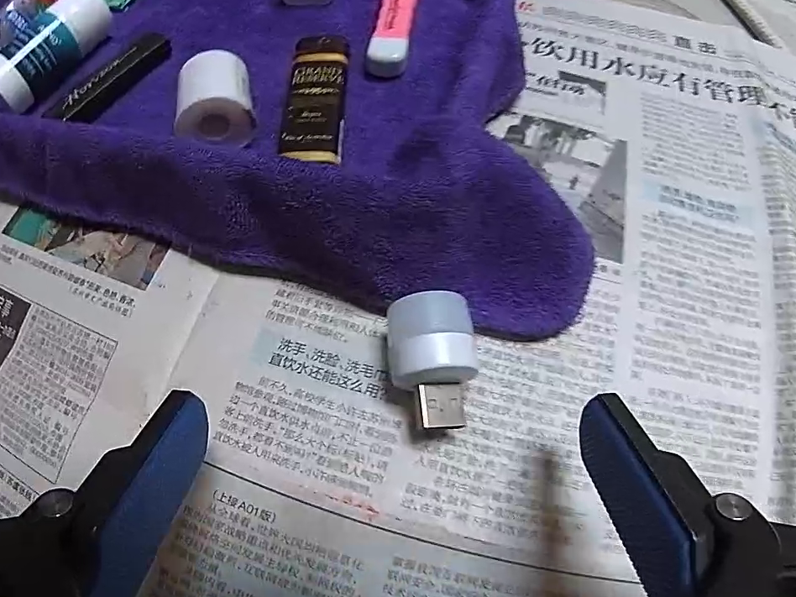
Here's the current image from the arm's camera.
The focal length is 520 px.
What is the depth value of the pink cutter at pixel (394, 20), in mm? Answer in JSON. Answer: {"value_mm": 204}
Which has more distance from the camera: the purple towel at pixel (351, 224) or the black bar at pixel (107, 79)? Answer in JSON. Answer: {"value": "black bar"}
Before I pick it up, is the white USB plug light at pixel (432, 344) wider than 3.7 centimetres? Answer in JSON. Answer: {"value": false}
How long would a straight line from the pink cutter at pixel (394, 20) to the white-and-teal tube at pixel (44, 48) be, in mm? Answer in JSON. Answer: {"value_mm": 170}
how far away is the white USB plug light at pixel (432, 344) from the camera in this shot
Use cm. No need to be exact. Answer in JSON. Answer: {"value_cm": 12}
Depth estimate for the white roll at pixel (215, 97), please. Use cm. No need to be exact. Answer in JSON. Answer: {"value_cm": 16}
